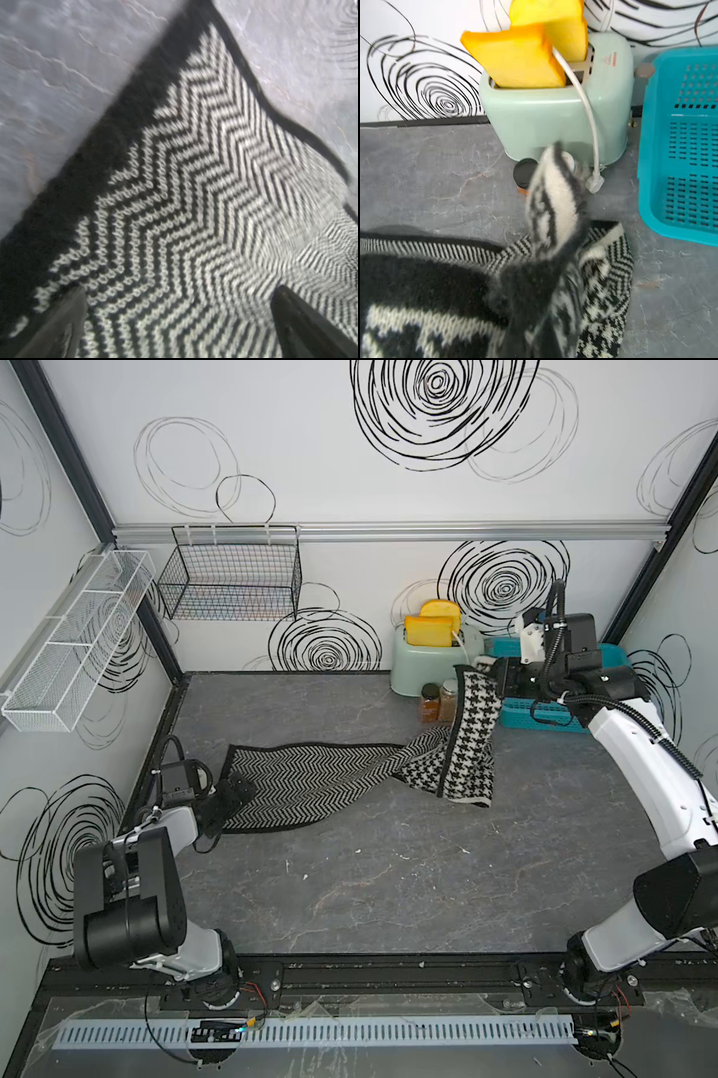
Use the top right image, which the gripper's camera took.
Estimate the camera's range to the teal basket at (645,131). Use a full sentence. The estimated depth of the teal basket at (645,131) from the camera is 336 mm.
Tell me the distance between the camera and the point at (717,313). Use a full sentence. In camera coordinates, the point at (717,313) has a depth of 326 mm.
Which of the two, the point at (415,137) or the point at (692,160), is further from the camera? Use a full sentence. Checking the point at (415,137) against the point at (692,160), the farther from the camera turns out to be the point at (415,137).
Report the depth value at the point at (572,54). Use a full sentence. The point at (572,54) appears at a camera distance of 341 mm.
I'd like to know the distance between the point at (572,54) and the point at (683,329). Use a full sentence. The segment joining the point at (572,54) and the point at (683,329) has a length of 380 mm.
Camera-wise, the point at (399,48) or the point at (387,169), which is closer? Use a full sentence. In this photo, of the point at (399,48) and the point at (387,169), the one closer to the camera is the point at (399,48).
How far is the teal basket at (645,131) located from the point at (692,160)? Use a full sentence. The teal basket at (645,131) and the point at (692,160) sit about 127 mm from each other.
